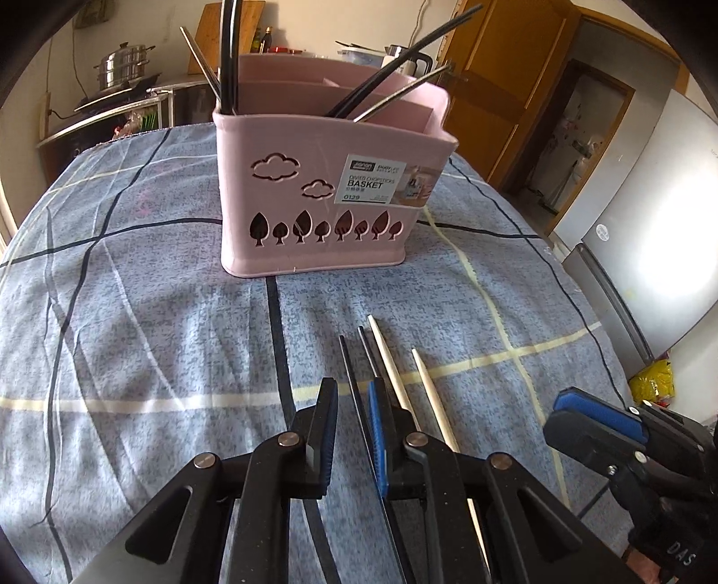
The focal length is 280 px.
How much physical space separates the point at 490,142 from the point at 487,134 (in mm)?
71

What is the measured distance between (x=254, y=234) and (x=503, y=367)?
0.645 feet

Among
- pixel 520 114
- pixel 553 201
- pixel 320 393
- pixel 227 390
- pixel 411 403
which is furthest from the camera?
pixel 553 201

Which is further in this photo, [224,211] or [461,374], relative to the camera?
[461,374]

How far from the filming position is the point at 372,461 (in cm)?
12.6

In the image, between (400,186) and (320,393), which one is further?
(400,186)

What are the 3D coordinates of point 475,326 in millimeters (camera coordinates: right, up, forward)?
(92, -10, 198)

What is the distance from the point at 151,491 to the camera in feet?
0.278

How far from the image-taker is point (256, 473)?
63 mm

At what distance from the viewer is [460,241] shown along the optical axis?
0.869 feet

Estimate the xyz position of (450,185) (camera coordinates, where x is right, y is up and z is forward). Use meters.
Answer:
(0.139, 0.188, 0.356)

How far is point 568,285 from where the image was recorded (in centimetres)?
28.4

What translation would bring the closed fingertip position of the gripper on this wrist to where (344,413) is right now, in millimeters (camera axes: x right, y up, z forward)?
(-5, -17, 9)

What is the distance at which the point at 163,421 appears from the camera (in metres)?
0.108

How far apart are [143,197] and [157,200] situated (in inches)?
0.92

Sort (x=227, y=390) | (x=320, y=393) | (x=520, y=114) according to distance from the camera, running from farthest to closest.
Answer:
(x=520, y=114) > (x=227, y=390) > (x=320, y=393)

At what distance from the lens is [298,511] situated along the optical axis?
0.104 meters

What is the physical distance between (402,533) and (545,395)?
0.504 ft

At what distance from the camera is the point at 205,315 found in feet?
0.489

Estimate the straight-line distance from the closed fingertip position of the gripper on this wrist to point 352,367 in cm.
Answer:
2.6

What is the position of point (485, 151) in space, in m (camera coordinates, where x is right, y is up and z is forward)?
(0.779, 0.980, 1.313)

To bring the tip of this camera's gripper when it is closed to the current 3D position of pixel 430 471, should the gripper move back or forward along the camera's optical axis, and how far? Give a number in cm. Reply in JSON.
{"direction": "back", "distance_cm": 6.6}

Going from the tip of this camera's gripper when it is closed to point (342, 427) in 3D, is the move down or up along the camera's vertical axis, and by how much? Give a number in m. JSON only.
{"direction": "down", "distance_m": 0.024}

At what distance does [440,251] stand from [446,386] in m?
0.132

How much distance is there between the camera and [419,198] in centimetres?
17.5

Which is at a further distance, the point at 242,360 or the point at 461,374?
the point at 461,374

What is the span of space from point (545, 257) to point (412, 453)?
0.358 metres
